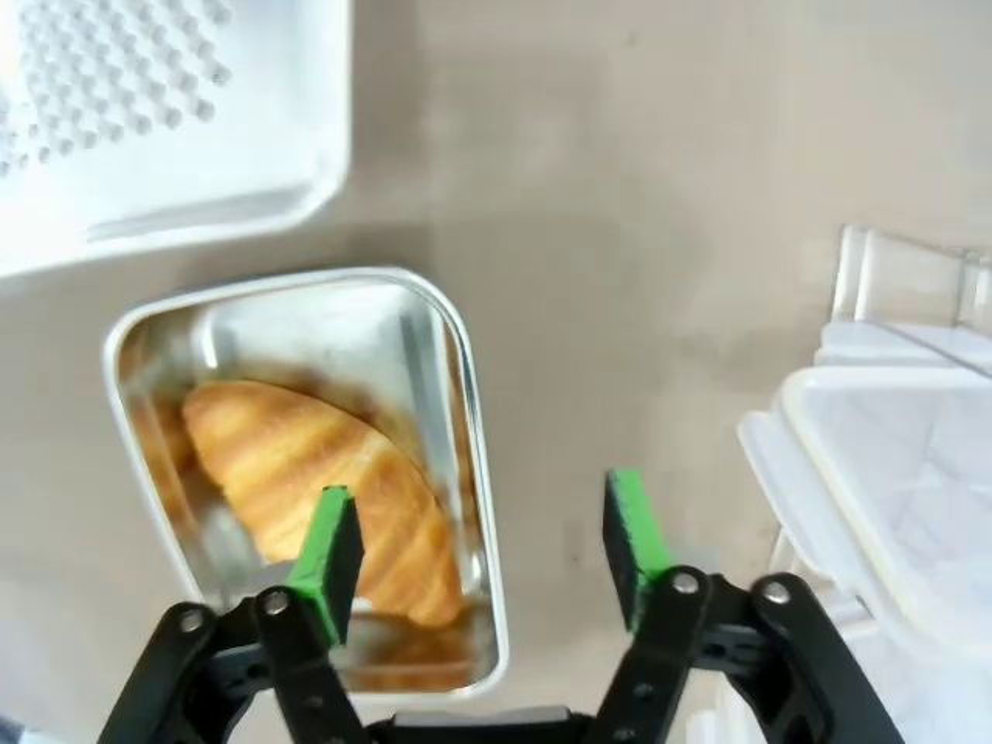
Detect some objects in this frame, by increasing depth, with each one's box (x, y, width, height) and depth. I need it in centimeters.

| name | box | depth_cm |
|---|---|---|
| white plastic lid | [778, 367, 214, 293] | 15.6 |
| white perforated tray | [0, 0, 350, 274] | 18.2 |
| croissant | [183, 381, 280, 245] | 19.3 |
| white plastic lid | [817, 321, 175, 48] | 21.5 |
| clear plastic container | [817, 226, 175, 144] | 21.5 |
| silver metal tray | [104, 268, 404, 431] | 22.0 |

